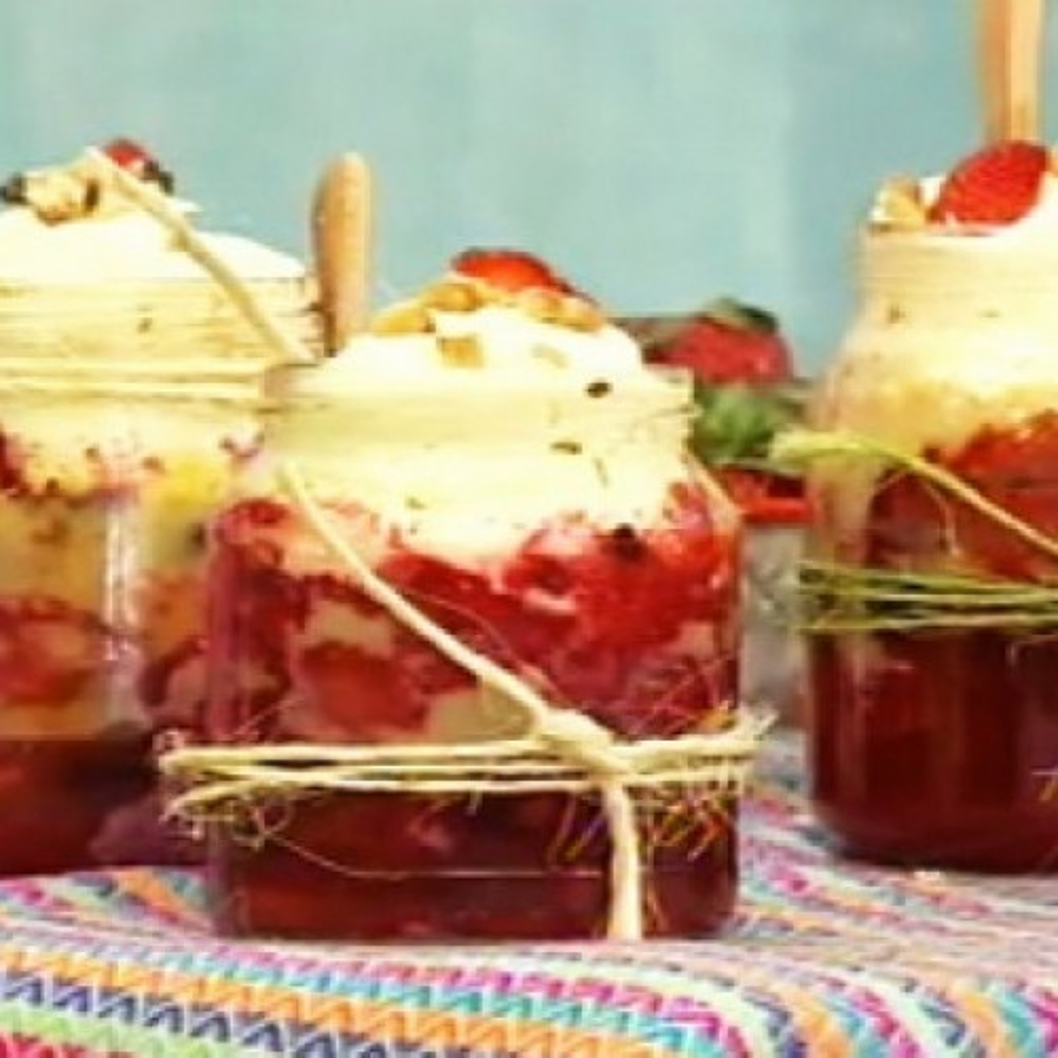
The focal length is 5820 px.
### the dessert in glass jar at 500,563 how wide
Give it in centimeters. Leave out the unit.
7.6

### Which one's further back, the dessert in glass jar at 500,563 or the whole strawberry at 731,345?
whole strawberry

